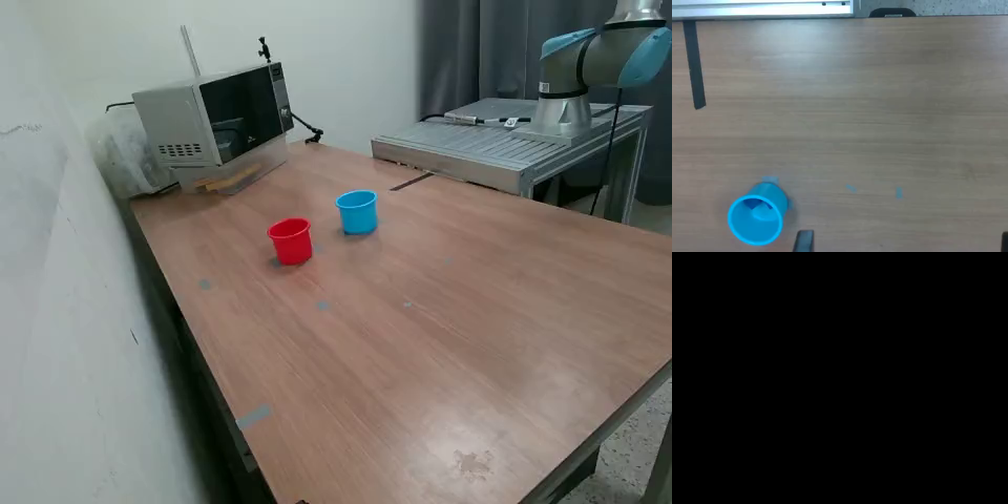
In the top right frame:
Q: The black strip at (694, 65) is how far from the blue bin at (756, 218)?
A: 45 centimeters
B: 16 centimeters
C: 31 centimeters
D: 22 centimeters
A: C: 31 centimeters
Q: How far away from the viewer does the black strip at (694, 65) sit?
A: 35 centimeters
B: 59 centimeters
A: B: 59 centimeters
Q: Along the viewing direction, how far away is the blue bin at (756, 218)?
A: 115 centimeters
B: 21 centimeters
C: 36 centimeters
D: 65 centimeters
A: D: 65 centimeters
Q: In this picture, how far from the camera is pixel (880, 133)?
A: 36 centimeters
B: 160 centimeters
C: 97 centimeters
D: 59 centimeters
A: D: 59 centimeters
